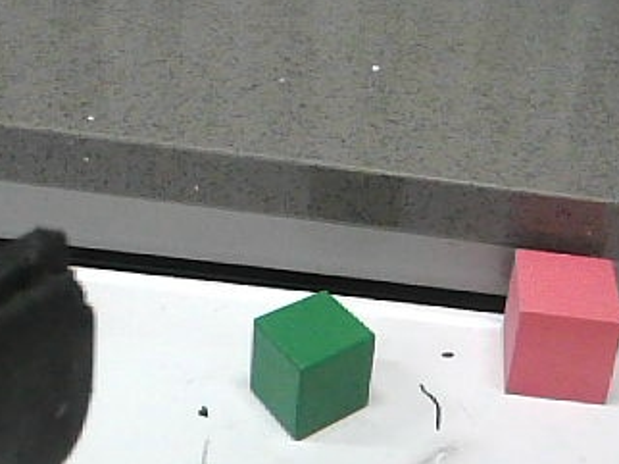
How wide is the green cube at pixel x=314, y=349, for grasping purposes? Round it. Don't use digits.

seven centimetres

